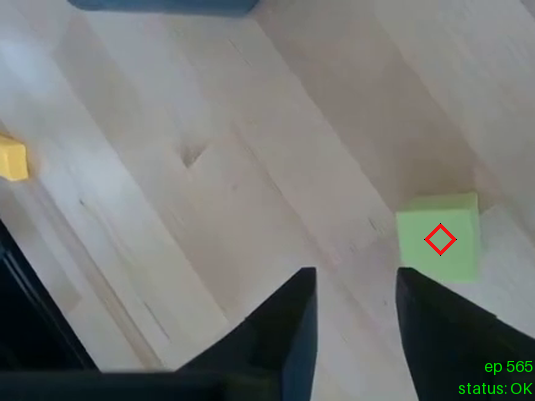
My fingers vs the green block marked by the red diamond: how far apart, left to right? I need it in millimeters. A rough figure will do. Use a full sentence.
The arm's lateral step to align the jaws with the green block marked by the red diamond is 39 mm to the right.

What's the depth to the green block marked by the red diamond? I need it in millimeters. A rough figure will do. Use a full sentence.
From the viewpoint of this photo, the green block marked by the red diamond is 165 mm away.

